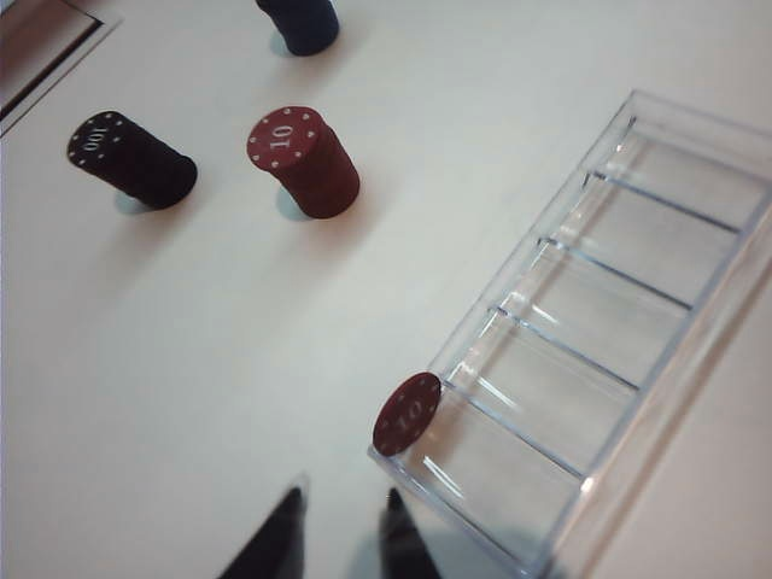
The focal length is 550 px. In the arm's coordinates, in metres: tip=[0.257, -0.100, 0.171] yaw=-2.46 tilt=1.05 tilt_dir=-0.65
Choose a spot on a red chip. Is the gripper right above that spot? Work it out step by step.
Red chip: pixel (408, 410)
Where the gripper would land: (504, 556)
Error right in the image ~ -0.029 m
Error up in the image ~ 0.050 m
Image right, in the arm's axes = (cos(yaw), sin(yaw)) = (cos(-2.46), sin(-2.46)) = (-0.777, -0.630)
Image up, in the arm's axes = (-sin(yaw), cos(yaw)) = (0.630, -0.777)
Move = error right * image right + error up * image up = -0.029 * (-0.777, -0.630) + 0.050 * (0.630, -0.777) = (0.054, -0.021) m
Target = tip + move = (0.257, -0.100) + (0.054, -0.021) = (0.311, -0.121) m
Length of the move = sqrt(0.054**2 + (-0.021)**2) = 0.058 m
Lined up (within 0.02 m)? 0.058 >= 0.02, so no
